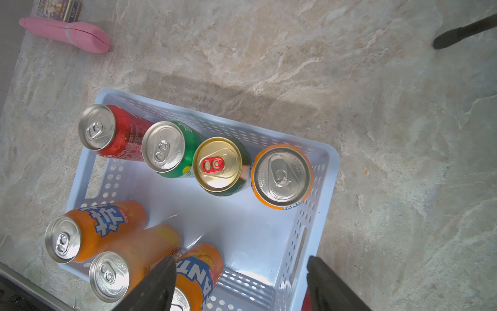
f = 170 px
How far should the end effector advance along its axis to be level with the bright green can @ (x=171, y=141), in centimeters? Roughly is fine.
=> About 13 centimeters.
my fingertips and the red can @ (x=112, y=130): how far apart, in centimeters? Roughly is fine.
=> About 22 centimeters.
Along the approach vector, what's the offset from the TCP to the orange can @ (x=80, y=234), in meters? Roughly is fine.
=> About 0.09 meters.
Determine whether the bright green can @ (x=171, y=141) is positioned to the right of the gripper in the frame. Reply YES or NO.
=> NO.
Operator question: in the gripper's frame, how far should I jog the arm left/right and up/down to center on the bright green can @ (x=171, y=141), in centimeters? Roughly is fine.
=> Left by 8 centimeters, up by 2 centimeters.
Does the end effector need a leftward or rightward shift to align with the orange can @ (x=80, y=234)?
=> Left.
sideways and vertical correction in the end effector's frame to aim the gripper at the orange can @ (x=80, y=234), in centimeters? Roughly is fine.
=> Left by 20 centimeters, down by 8 centimeters.
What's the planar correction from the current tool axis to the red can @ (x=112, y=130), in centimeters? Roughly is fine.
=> Left by 16 centimeters, up by 3 centimeters.
